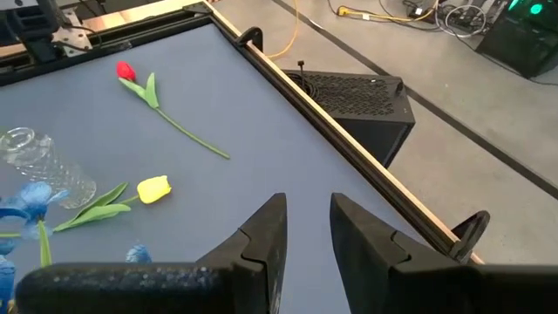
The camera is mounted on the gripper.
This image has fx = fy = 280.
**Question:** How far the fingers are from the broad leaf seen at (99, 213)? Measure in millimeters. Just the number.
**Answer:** 413

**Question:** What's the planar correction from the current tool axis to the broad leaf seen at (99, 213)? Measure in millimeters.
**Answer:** left by 279, down by 161

